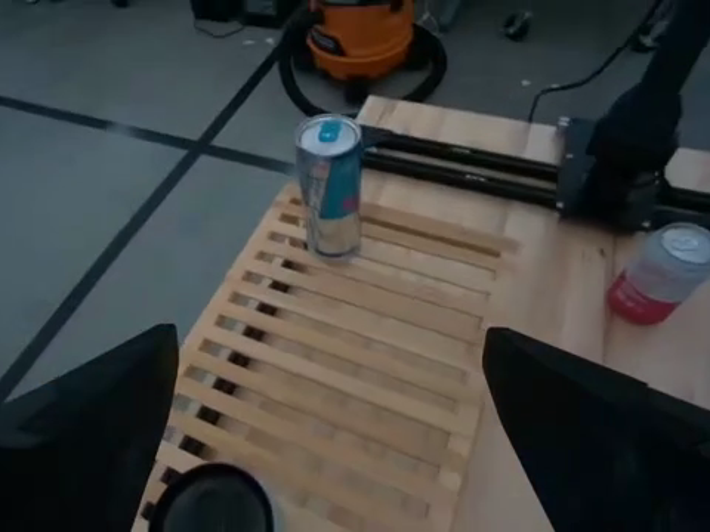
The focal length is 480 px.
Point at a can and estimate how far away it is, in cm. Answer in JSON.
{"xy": [675, 263], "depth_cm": 48.7}
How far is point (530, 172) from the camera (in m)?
0.72
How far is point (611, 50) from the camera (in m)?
2.29
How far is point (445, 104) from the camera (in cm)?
216.5
